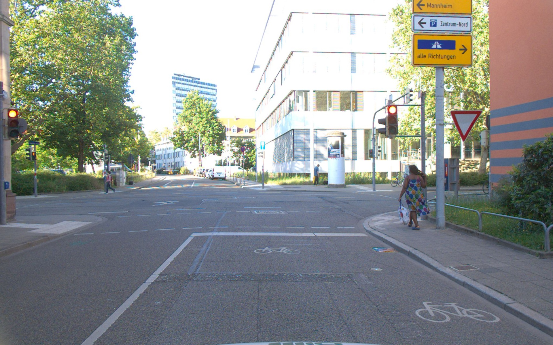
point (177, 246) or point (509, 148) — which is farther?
point (509, 148)

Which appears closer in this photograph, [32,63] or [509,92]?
[509,92]

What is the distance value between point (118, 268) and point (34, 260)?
2.33 m

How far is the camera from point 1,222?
13.6m

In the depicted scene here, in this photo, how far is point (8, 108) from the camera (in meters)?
14.4

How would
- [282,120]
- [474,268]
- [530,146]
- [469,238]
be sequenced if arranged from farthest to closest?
[282,120]
[469,238]
[530,146]
[474,268]

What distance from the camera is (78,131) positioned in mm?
44424

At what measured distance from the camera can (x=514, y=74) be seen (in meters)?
16.0

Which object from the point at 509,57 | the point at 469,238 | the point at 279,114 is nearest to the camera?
the point at 469,238

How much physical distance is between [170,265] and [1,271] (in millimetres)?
2879

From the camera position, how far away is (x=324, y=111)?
4741 cm

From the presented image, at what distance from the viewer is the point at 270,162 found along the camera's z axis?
69.2m

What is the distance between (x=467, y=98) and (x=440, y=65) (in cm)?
3256

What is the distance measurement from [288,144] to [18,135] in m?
38.0

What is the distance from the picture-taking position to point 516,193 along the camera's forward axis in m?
9.57

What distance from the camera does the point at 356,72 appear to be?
4803 centimetres

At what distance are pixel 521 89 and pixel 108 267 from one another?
46.1ft

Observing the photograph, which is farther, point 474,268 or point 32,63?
point 32,63

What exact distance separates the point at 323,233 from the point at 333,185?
82.2 feet

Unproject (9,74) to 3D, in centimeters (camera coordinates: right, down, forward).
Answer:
(-841, -281, 1443)

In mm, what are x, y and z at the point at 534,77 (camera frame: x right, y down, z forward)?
(8146, -2820, 14933)

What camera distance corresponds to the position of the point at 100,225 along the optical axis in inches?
555

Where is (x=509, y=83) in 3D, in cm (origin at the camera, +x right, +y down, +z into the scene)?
(798, -287, 1625)
